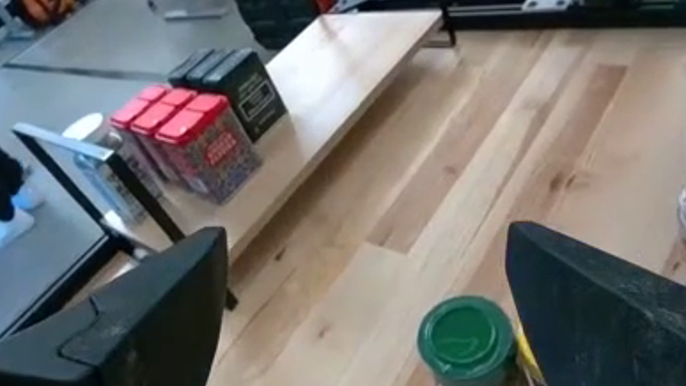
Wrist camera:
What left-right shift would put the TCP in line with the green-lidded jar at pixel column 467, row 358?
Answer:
right by 2.4in
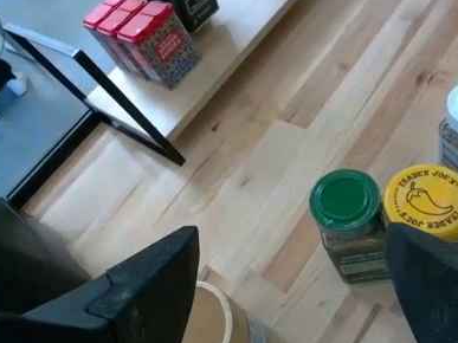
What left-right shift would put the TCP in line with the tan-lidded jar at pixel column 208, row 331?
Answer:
left by 1.4in
